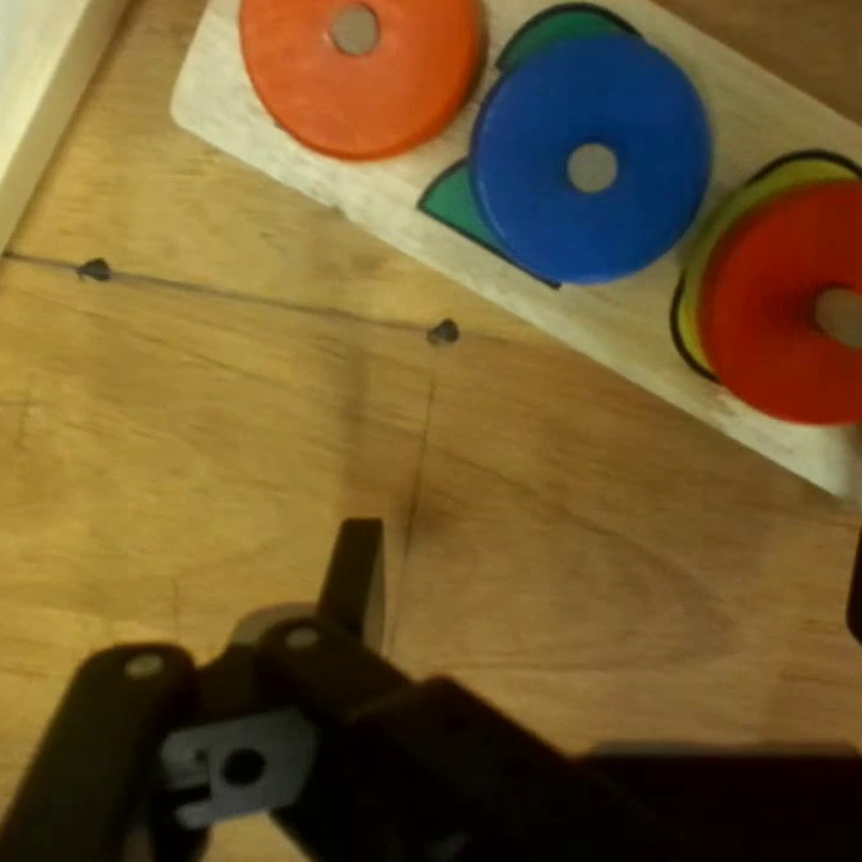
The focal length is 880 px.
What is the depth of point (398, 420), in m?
0.175
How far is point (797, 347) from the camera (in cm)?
14.0
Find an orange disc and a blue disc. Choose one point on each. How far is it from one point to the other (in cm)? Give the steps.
Orange disc: at (360, 101), depth: about 14.1 cm
Blue disc: at (580, 228), depth: about 14.1 cm
Offset in the image plane: about 4.1 cm
Depth offset = 14.1 - 14.1 = 0.0 cm
Straight-line distance = sqrt(offset in the image plane^2 + depth offset^2) = sqrt(4.1^2 + 0.0^2) = 4.1 cm
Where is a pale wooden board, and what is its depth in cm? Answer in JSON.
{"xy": [621, 329], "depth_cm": 16.0}
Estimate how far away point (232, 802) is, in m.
0.114
